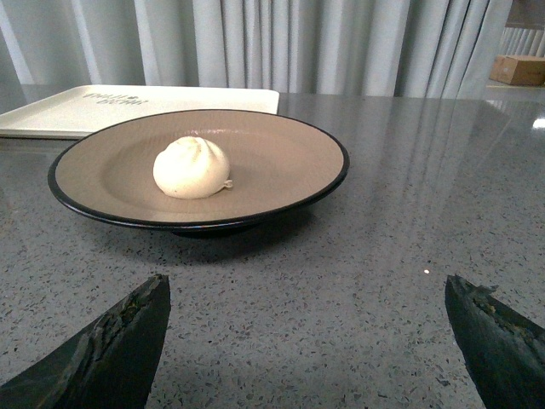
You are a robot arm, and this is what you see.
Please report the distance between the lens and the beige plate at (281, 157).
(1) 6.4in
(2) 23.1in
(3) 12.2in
3
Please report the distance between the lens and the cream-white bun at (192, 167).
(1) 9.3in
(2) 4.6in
1
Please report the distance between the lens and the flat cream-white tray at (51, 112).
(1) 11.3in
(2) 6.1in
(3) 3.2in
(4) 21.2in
4
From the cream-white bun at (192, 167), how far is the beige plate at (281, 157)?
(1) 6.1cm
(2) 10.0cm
2
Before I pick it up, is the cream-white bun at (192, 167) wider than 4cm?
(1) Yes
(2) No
1
